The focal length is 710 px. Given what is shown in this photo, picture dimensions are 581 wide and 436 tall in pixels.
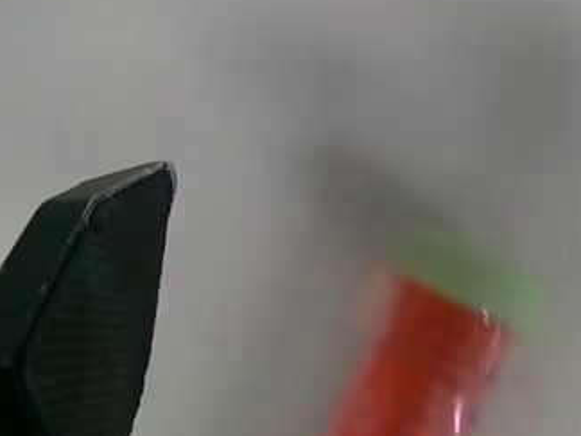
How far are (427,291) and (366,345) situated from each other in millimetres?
19

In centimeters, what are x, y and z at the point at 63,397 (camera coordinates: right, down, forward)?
(-2.1, 1.7, 7.0)

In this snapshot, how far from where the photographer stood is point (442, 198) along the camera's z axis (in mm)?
155

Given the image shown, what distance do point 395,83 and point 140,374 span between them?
0.336 feet

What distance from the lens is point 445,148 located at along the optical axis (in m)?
0.16

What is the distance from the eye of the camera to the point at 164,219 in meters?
0.10

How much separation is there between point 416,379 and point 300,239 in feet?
0.13

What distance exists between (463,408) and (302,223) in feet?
0.17

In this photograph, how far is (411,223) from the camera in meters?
0.16

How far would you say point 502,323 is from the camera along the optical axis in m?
0.14

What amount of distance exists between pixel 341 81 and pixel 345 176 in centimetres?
2.4

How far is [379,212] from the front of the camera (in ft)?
0.52

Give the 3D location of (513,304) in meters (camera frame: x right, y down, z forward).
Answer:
(0.046, 0.018, 0.143)

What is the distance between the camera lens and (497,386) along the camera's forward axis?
142mm

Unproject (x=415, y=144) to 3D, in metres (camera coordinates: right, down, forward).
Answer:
(0.029, -0.017, 0.161)

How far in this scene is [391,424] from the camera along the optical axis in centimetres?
14.1

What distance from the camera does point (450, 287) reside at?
0.15 meters
